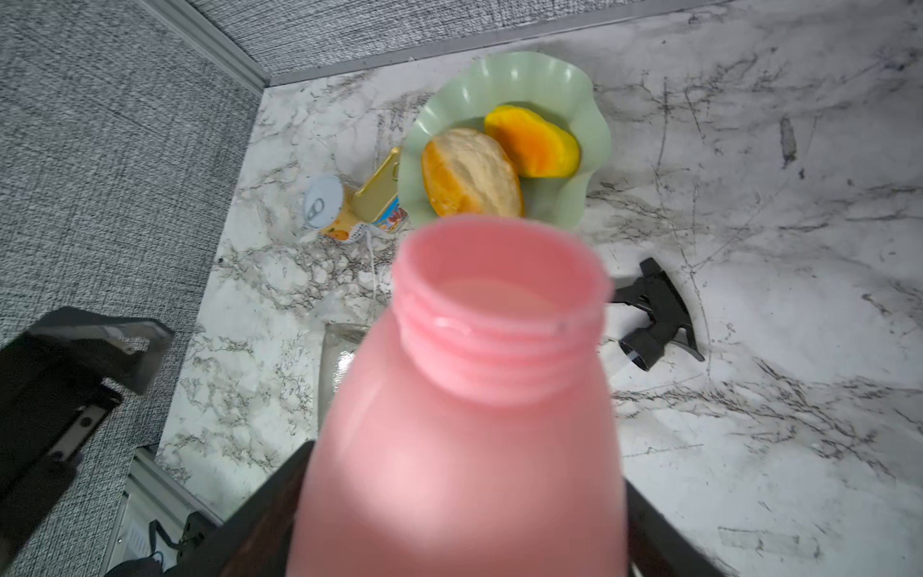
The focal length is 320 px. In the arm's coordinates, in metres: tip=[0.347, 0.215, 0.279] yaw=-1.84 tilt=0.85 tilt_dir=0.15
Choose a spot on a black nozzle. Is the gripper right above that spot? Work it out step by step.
Black nozzle: pixel (654, 319)
Spot straight below the gripper: (560, 408)
Offset right in the image ≈ 0.092 m
Offset up in the image ≈ 0.077 m
Image right, in the arm's axes = (cos(yaw), sin(yaw)) = (cos(-1.84), sin(-1.84)) = (-0.266, -0.964)
Image up, in the arm's axes = (-sin(yaw), cos(yaw)) = (0.964, -0.266)
Move = offset right * image right + offset up * image up = 0.092 * (-0.266, -0.964) + 0.077 * (0.964, -0.266) = (0.050, -0.109) m
Goal = tip + move = (0.347, 0.215) + (0.050, -0.109) = (0.397, 0.106) m
Distance to move = sqrt(0.050^2 + (-0.109)^2) = 0.120 m
Lined up (within 0.02 m)? 0.120 >= 0.02, so no
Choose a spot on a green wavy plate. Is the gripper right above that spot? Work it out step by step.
Green wavy plate: pixel (594, 129)
Spot straight below the gripper: (560, 408)
Offset right in the image ≈ 0.061 m
Offset up in the image ≈ 0.246 m
Image right, in the arm's axes = (cos(yaw), sin(yaw)) = (cos(-1.84), sin(-1.84)) = (-0.266, -0.964)
Image up, in the arm's axes = (-sin(yaw), cos(yaw)) = (0.964, -0.266)
Move = offset right * image right + offset up * image up = 0.061 * (-0.266, -0.964) + 0.246 * (0.964, -0.266) = (0.221, -0.124) m
Goal = tip + move = (0.347, 0.215) + (0.221, -0.124) = (0.568, 0.091) m
Distance to move = sqrt(0.221^2 + (-0.124)^2) = 0.253 m
Lined up (within 0.02 m)? 0.253 >= 0.02, so no
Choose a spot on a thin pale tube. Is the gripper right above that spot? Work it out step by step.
Thin pale tube: pixel (373, 270)
Spot straight below the gripper: (560, 408)
Offset right in the image ≈ -0.239 m
Offset up in the image ≈ 0.164 m
Image right, in the arm's axes = (cos(yaw), sin(yaw)) = (cos(-1.84), sin(-1.84)) = (-0.266, -0.964)
Image up, in the arm's axes = (-sin(yaw), cos(yaw)) = (0.964, -0.266)
Move = offset right * image right + offset up * image up = -0.239 * (-0.266, -0.964) + 0.164 * (0.964, -0.266) = (0.222, 0.187) m
Goal = tip + move = (0.347, 0.215) + (0.222, 0.187) = (0.569, 0.402) m
Distance to move = sqrt(0.222^2 + 0.187^2) = 0.290 m
Lined up (within 0.02 m)? 0.290 >= 0.02, so no
